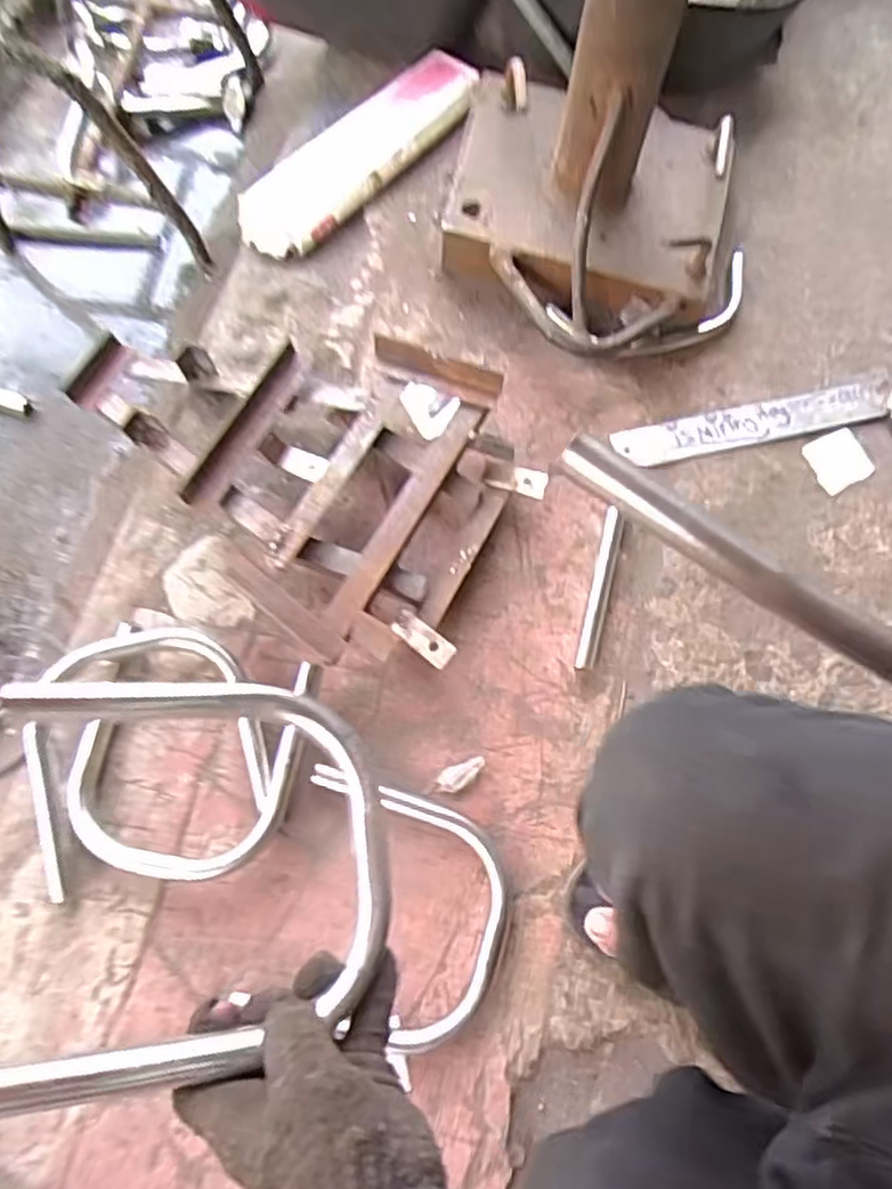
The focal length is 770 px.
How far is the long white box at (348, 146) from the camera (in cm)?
90.6
